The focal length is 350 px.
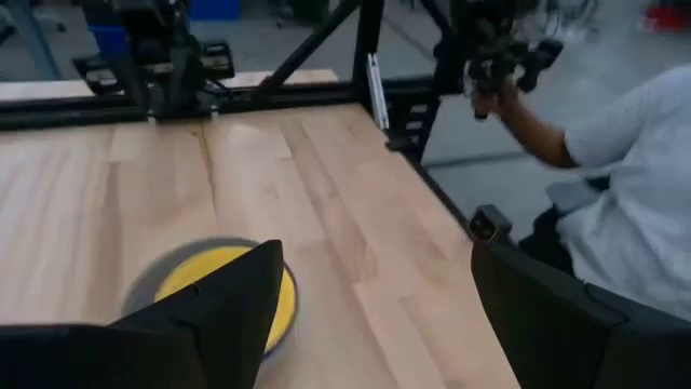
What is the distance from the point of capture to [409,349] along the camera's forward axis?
14.82 inches

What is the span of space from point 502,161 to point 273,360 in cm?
219.8

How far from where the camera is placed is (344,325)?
38.7cm

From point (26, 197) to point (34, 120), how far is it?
0.647 feet

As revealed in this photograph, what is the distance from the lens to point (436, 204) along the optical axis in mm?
581

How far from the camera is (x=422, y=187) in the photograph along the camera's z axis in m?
0.614

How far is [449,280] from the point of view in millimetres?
457

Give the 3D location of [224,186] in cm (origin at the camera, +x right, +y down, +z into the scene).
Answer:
(-19.4, -1.8, 54.6)

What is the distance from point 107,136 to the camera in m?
0.600

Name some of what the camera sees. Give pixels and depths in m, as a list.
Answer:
- light shirt [615, 130]: 0.596 m

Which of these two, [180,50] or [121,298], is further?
[180,50]

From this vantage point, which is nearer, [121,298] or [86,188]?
[121,298]

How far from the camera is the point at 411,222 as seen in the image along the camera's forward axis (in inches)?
21.13

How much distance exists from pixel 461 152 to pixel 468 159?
80 millimetres

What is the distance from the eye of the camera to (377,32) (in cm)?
72.0

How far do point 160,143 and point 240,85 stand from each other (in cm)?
24.9

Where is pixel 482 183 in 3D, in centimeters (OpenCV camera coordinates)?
(77.1, -8.6, 201.4)

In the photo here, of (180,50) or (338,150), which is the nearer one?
(180,50)
